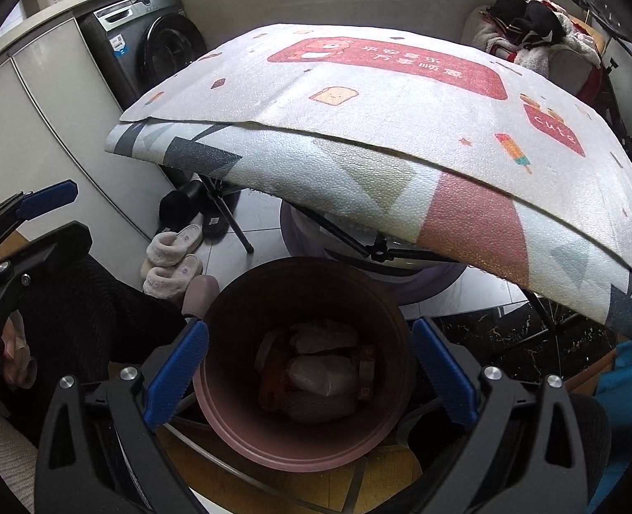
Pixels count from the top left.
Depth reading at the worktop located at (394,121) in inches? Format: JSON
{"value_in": 7.6}
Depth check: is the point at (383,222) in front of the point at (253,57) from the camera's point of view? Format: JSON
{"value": true}
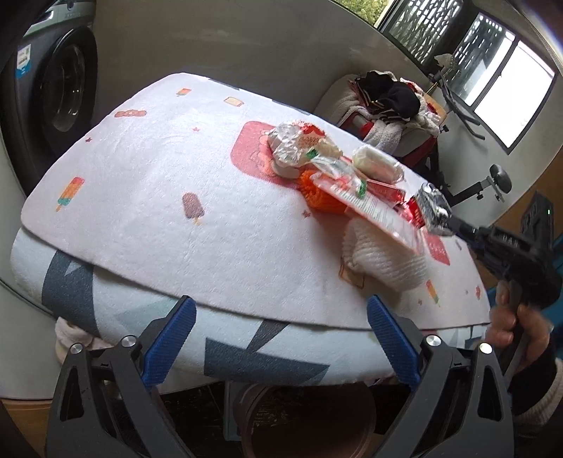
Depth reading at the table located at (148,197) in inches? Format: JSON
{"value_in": 8.0}
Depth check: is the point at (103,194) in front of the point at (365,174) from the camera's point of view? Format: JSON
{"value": true}
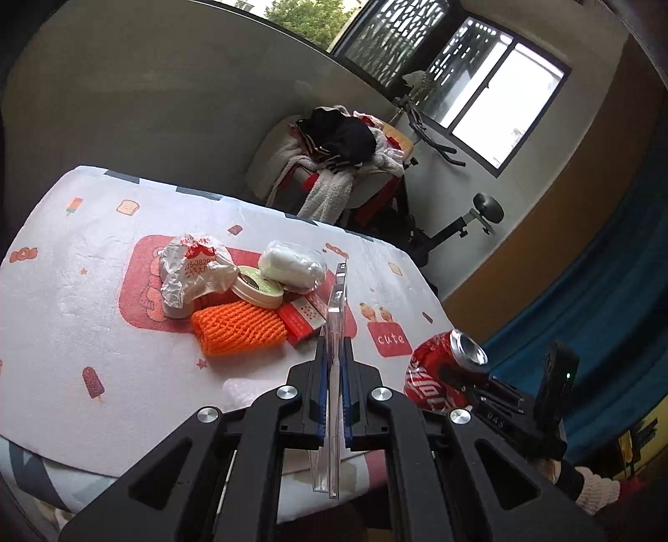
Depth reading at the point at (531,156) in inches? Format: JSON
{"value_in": 44.8}
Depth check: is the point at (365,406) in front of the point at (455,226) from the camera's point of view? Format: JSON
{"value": true}
